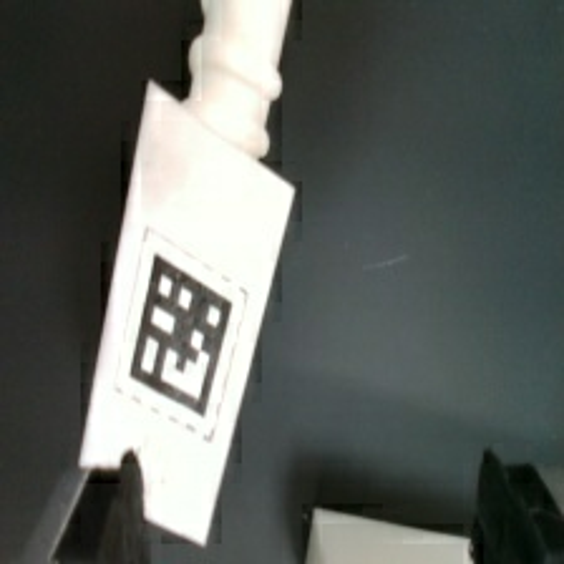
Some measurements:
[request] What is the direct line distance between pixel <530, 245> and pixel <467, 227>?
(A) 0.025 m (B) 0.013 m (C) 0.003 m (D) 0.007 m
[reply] A
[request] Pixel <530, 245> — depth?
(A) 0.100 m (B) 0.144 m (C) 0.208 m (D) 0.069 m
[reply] B
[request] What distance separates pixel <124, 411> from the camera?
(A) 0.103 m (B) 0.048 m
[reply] A
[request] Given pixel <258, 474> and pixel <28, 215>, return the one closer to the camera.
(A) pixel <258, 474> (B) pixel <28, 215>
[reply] B
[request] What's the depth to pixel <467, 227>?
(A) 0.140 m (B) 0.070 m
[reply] A
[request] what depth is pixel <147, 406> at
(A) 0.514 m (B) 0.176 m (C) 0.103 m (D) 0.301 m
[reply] C
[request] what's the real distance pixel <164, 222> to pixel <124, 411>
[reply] 0.031 m
